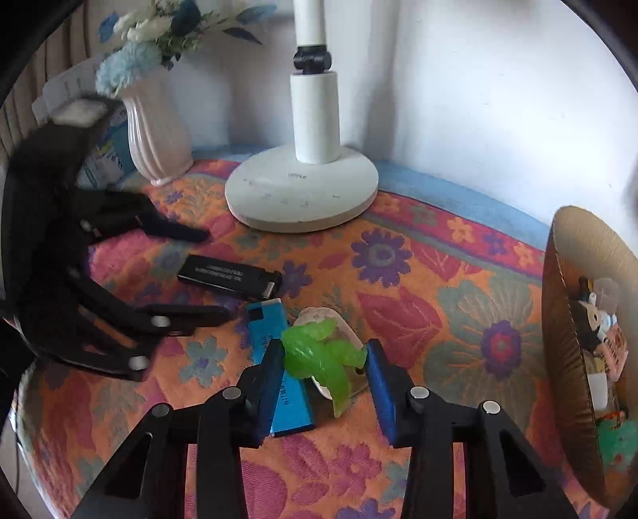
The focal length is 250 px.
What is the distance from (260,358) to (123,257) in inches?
7.77

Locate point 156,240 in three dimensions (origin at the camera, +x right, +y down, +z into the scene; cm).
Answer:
(-16.7, -4.3, 20.6)

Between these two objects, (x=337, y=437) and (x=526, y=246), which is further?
(x=526, y=246)

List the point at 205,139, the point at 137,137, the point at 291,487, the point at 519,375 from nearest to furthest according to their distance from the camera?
the point at 291,487
the point at 519,375
the point at 137,137
the point at 205,139

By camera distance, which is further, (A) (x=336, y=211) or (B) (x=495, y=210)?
(B) (x=495, y=210)

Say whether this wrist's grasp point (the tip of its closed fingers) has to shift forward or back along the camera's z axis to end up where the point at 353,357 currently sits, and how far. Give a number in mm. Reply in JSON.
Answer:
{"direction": "back", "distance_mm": 21}

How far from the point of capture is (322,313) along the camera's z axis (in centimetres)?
14.6

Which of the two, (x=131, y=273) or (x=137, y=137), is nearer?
(x=131, y=273)

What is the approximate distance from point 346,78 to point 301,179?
155 millimetres

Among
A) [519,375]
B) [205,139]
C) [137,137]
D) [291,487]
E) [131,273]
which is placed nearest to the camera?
[291,487]

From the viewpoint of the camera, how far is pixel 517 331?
0.140 metres

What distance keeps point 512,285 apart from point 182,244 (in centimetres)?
29.5

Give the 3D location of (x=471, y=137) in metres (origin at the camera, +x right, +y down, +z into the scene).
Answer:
(0.177, -0.173, 0.213)

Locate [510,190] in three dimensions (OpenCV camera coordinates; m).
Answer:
(0.247, -0.121, 0.234)

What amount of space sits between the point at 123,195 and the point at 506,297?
30.3 cm

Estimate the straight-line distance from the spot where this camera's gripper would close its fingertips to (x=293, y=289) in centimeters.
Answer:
5.5

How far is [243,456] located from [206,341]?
0.078 metres

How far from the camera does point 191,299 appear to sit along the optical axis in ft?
0.546

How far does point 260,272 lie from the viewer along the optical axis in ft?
0.538

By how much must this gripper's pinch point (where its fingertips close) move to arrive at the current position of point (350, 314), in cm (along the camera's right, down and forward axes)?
(1.7, -1.6, 2.7)

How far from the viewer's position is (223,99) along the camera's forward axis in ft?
0.947

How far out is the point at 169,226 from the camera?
15.1 centimetres

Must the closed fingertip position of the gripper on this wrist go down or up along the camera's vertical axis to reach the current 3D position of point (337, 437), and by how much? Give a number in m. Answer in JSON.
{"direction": "down", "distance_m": 0.046}

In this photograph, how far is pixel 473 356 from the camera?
0.438ft

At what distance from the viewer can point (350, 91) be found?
0.763 feet

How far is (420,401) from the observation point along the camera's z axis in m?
0.068

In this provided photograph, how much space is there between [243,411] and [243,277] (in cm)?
10.6
